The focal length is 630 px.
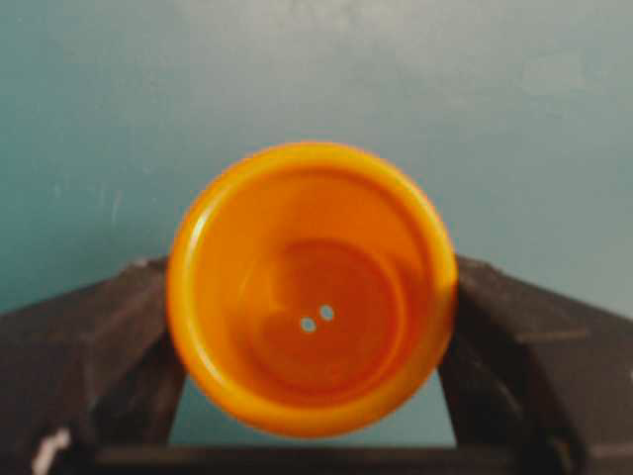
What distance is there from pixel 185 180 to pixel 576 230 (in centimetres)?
14.0

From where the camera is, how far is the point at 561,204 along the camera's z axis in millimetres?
224

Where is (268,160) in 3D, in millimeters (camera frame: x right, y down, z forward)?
(-8, -15, 129)

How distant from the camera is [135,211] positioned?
22.7 cm

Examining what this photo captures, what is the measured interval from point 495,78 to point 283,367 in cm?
15.2

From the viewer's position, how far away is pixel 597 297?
210 mm

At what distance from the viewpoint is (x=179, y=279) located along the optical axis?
0.400 feet

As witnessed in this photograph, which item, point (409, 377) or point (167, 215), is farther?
point (167, 215)

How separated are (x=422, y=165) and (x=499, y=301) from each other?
13.3 cm

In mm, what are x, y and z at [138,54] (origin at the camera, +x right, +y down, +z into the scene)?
(-67, -72, 254)

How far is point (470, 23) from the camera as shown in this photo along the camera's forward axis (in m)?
0.255

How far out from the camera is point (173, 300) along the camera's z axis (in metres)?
0.121

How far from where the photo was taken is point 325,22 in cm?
25.7

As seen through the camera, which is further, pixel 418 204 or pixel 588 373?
pixel 418 204

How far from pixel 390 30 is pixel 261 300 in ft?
0.484

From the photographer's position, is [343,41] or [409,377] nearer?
[409,377]

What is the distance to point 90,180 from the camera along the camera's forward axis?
232 mm

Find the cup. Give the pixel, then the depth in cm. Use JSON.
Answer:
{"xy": [311, 288], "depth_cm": 15.8}
